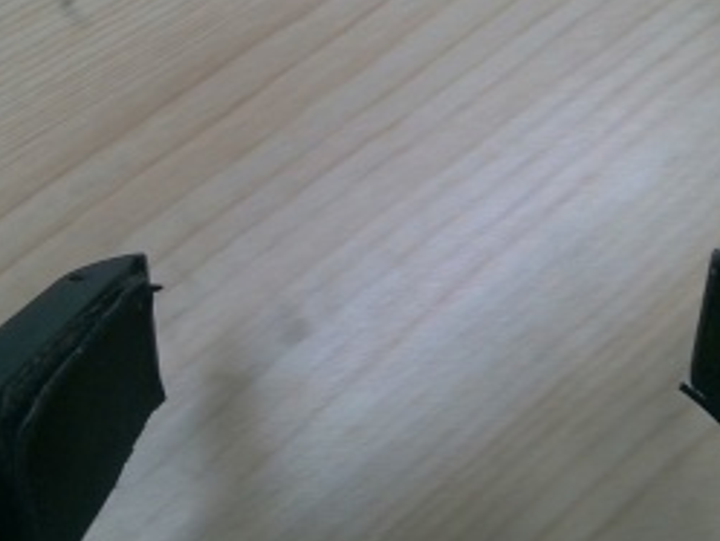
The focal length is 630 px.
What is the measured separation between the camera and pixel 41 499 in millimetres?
65

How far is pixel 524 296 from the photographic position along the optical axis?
0.124 m

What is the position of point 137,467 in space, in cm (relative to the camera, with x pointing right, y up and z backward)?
(-4.1, -3.6, -11.7)

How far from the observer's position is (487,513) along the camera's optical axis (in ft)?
0.368

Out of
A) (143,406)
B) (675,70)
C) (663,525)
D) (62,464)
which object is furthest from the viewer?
(675,70)

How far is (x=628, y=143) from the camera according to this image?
133 millimetres

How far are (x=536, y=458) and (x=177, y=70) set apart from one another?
0.113m

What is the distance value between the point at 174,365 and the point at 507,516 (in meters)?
0.067

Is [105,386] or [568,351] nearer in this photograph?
[105,386]

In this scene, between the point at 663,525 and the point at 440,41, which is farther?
the point at 440,41

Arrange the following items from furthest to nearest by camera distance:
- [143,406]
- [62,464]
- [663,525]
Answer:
[663,525] → [143,406] → [62,464]

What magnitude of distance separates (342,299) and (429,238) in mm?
22

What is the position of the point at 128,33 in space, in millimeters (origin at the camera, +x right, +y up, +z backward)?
(-56, 57, -148)

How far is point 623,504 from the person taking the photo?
0.366ft

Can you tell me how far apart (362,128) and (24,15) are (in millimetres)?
90

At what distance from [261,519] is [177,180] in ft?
0.232

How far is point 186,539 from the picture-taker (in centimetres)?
11.3

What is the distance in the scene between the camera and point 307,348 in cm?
12.2

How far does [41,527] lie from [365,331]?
0.225 ft

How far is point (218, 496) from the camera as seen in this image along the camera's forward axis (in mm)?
115

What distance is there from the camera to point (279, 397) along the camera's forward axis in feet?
0.393

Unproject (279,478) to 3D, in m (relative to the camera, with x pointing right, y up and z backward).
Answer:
(-0.015, -0.038, -0.115)

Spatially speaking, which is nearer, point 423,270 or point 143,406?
point 143,406
